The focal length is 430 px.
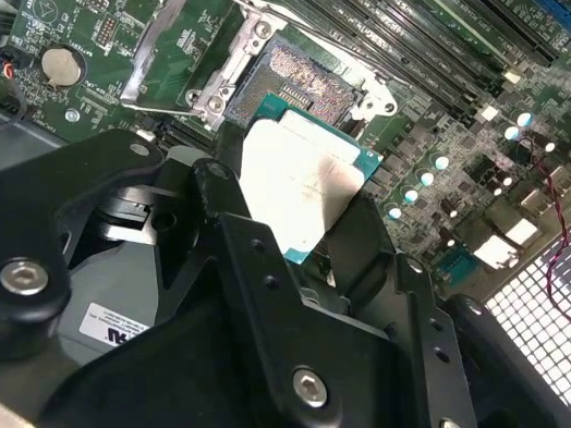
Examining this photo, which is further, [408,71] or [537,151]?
[537,151]

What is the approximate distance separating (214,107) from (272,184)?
0.108m

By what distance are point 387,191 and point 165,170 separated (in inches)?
7.34

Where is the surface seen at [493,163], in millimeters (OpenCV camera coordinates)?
(123, -30, 260)

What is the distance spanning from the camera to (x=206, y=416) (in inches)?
2.39

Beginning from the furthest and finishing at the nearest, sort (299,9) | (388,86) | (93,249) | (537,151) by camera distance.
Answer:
(537,151), (388,86), (299,9), (93,249)

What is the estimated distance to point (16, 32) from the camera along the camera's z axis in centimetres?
21.3

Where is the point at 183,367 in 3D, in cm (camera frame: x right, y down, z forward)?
(-1.6, 2.3, 6.5)

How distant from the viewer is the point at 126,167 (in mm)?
95

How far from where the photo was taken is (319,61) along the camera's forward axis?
0.749 ft

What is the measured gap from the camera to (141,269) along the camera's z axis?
0.676ft

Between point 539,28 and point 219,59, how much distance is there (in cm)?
17.0

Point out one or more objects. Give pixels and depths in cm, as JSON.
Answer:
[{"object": "cpu", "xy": [299, 186], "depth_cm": 14.5}, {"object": "socket", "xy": [299, 77], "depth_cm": 23.1}]

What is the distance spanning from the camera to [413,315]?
0.096m

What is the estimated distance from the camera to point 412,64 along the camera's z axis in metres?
0.233

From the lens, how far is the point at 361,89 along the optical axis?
23.8 centimetres

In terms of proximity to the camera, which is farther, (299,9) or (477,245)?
(477,245)

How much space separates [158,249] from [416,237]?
0.219 metres
